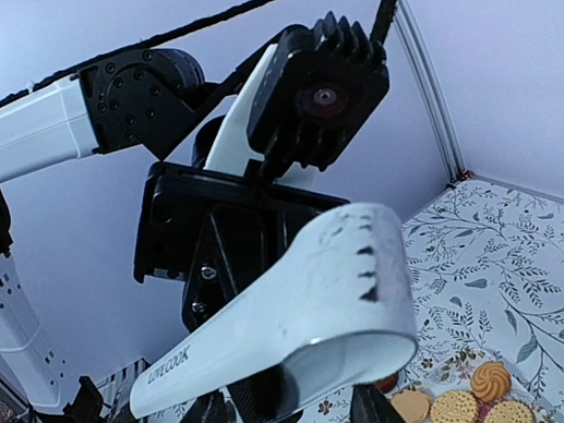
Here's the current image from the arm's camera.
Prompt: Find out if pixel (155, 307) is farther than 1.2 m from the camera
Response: no

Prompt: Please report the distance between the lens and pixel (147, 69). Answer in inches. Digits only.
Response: 7.6

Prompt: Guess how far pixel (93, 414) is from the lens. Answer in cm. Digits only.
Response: 38.3

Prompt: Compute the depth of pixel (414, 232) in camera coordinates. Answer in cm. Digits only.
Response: 60.4

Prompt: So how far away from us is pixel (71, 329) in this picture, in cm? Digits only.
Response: 58.0

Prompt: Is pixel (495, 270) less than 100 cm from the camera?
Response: yes

